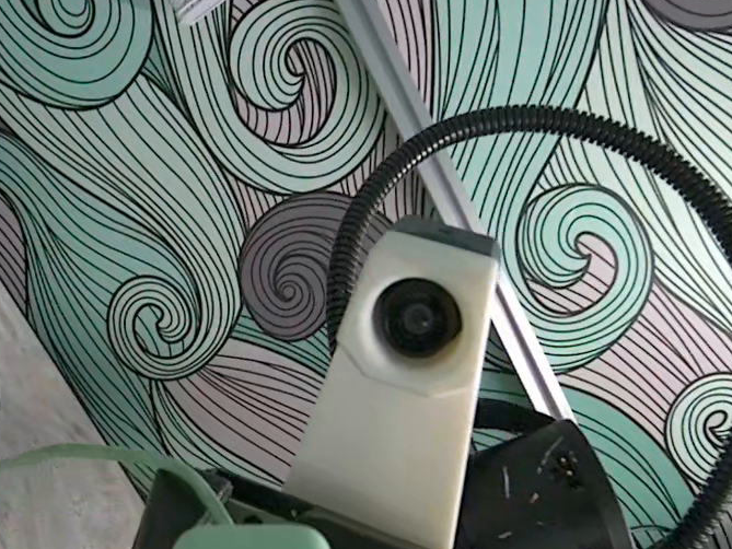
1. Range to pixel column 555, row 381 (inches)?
Around 30.4 inches.
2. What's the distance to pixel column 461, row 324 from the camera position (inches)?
Pixel column 461, row 324 sits about 7.4 inches away.
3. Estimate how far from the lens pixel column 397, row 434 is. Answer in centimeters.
About 19.4 centimeters.
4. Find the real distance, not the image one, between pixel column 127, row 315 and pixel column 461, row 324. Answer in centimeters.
About 64.2 centimeters, straight-line.
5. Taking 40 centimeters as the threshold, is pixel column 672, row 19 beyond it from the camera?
yes
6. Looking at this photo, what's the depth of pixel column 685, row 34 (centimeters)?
About 70.8 centimeters.
